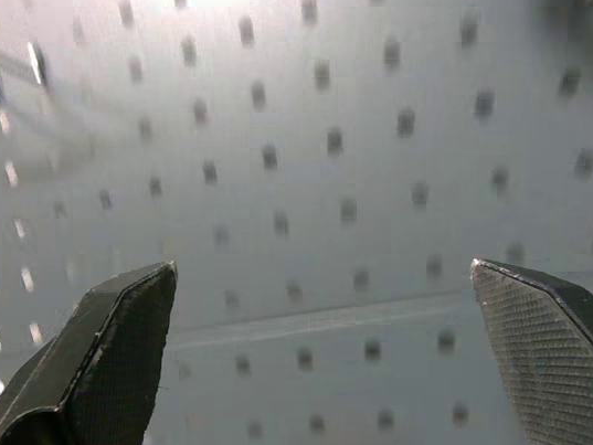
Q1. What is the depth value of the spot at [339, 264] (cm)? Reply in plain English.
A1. The distance between the lens and the spot at [339, 264] is 16.6 cm.

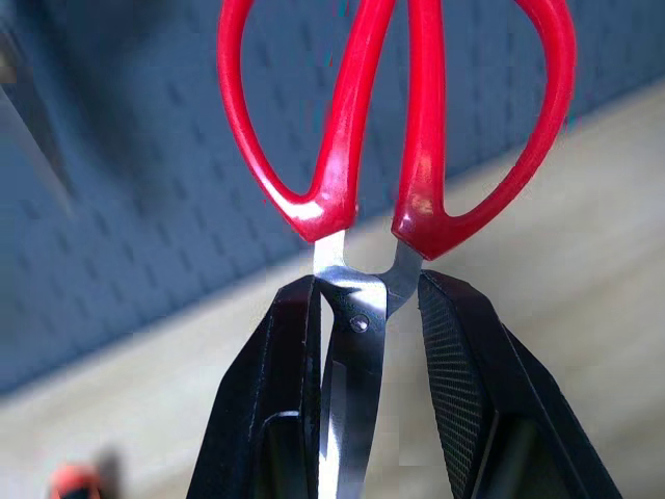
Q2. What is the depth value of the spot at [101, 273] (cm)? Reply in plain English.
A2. The distance between the lens and the spot at [101, 273] is 27.4 cm.

